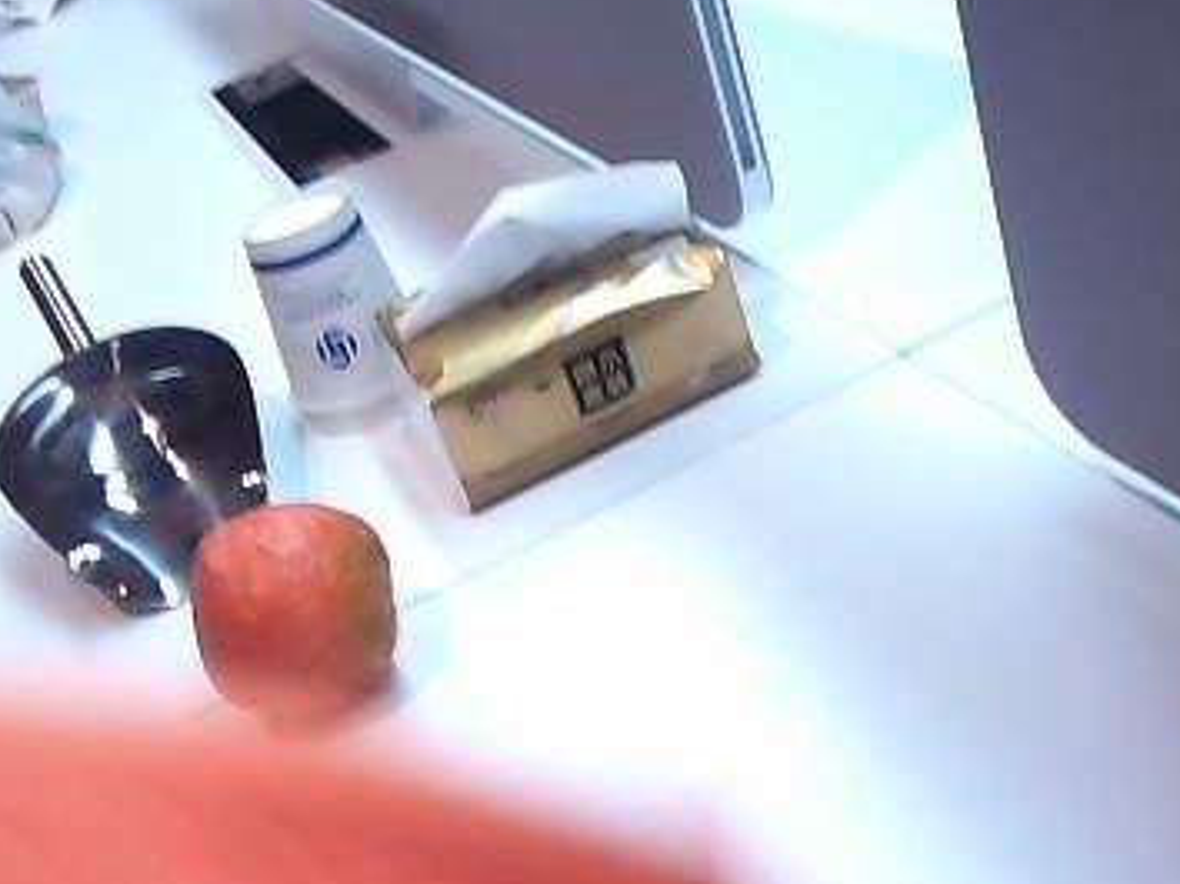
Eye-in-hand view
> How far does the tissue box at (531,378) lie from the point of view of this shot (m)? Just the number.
0.590
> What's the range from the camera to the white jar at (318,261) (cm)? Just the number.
67.5
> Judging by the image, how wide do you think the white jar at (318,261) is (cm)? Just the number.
5.8
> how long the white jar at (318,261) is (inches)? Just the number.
3.9
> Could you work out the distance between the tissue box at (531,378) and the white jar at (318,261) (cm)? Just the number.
13.7
